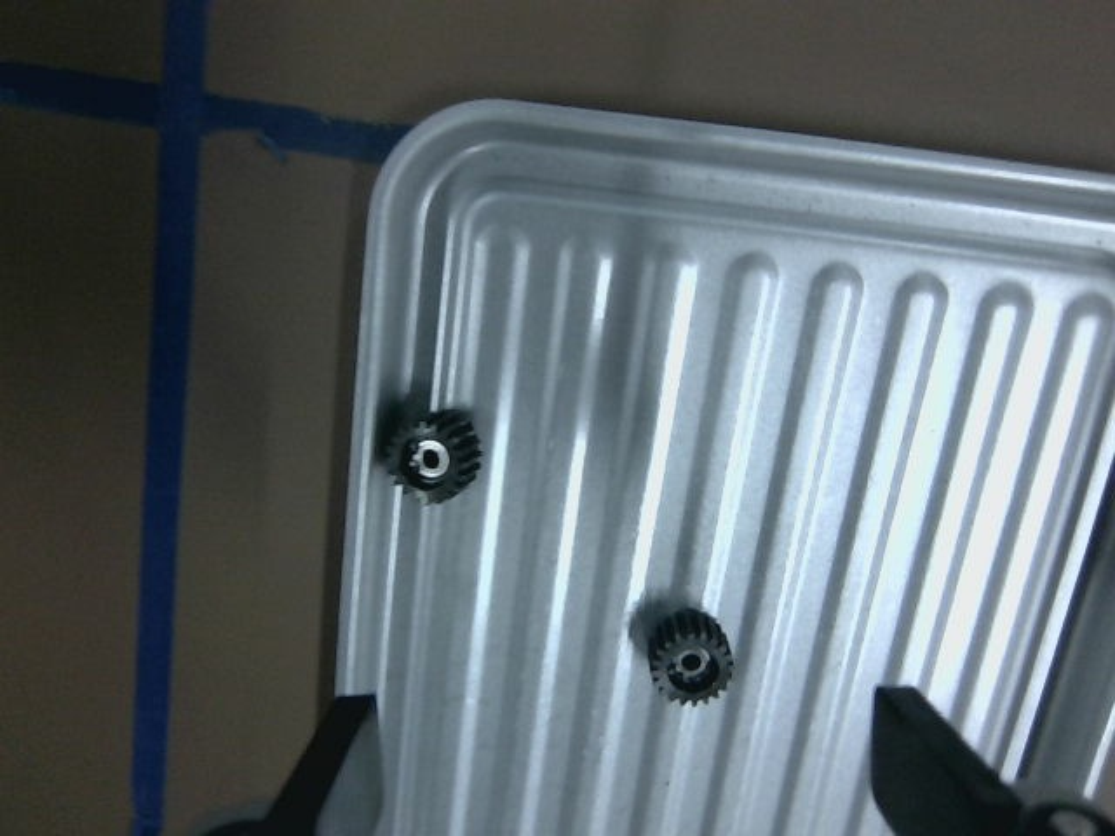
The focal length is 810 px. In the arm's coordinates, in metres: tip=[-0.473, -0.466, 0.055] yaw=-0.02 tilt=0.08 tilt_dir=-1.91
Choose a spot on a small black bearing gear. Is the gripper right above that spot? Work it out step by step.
Small black bearing gear: pixel (690, 653)
Where the gripper would land: (611, 595)
Error right in the picture ≈ 0.020 m
Error up in the picture ≈ -0.014 m
Picture right, in the arm's axes = (cos(yaw), sin(yaw)) = (cos(-0.02), sin(-0.02)) = (1.000, -0.020)
Picture up, in the arm's axes = (-sin(yaw), cos(yaw)) = (0.020, 1.000)
Move = error right × picture right + error up × picture up = 0.020 × (1.000, -0.020) + (-0.014) × (0.020, 1.000) = (0.020, -0.014) m
Goal = tip + move = (-0.473, -0.466) + (0.020, -0.014) = (-0.453, -0.480) m
Distance to move = √(0.020² + (-0.014)²) = 0.024 m
Lined up (within 0.02 m)? 0.024 ≥ 0.02, so no
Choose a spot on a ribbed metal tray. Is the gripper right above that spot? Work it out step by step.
Ribbed metal tray: pixel (784, 382)
Where the gripper would land: (611, 595)
Error right in the picture ≈ 0.044 m
Error up in the picture ≈ 0.057 m
Picture right, in the arm's axes = (cos(yaw), sin(yaw)) = (cos(-0.02), sin(-0.02)) = (1.000, -0.020)
Picture up, in the arm's axes = (-sin(yaw), cos(yaw)) = (0.020, 1.000)
Move = error right × picture right + error up × picture up = 0.044 × (1.000, -0.020) + 0.057 × (0.020, 1.000) = (0.045, 0.056) m
Goal = tip + move = (-0.473, -0.466) + (0.045, 0.056) = (-0.428, -0.410) m
Distance to move = √(0.045² + 0.056²) = 0.072 m
Lined up (within 0.02 m)? 0.072 ≥ 0.02, so no
